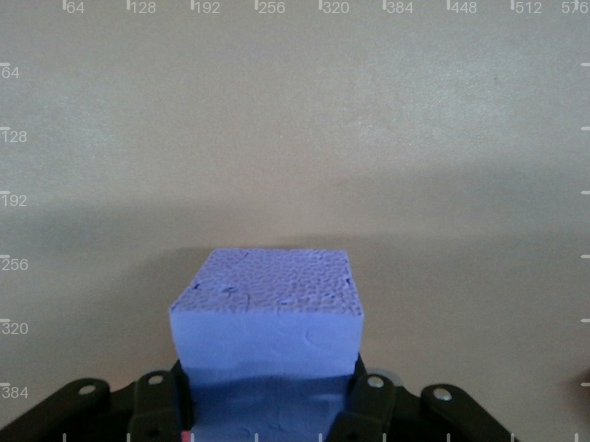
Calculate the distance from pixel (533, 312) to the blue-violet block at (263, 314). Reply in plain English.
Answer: ~0.220 meters
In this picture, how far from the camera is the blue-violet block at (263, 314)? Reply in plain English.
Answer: 0.110 meters.
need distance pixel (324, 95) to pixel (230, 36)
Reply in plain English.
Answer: That's roughly 0.062 meters.
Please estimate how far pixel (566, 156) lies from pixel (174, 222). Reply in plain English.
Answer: The distance is about 0.250 meters.
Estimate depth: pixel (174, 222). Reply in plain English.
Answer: That's 0.214 meters.
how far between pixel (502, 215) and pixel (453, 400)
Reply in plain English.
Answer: About 0.164 meters.
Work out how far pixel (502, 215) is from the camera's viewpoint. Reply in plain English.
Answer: I'd say 0.230 meters.
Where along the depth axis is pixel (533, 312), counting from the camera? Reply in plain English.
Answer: About 0.243 meters.
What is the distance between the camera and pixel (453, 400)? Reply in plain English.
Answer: About 0.103 meters from the camera.
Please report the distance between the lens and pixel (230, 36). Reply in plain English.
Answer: Roughly 0.199 meters.
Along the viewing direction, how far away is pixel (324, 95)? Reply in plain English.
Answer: Estimated at 0.208 meters.
